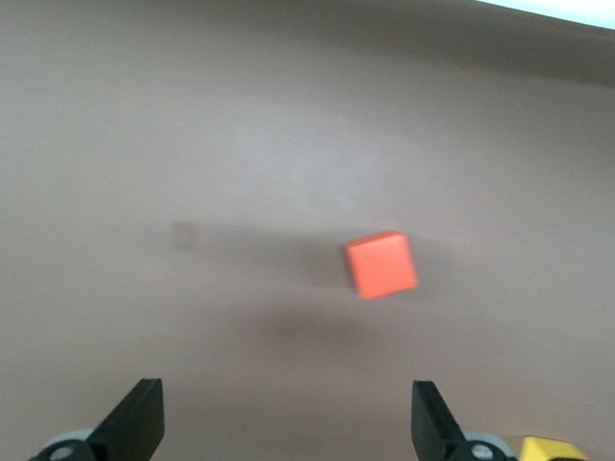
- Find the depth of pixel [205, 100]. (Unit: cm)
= 41.3
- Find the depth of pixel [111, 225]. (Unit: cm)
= 42.5
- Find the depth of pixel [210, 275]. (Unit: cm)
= 42.8
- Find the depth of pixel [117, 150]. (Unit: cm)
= 41.8
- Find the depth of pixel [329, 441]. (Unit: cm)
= 44.2
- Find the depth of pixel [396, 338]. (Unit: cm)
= 43.2
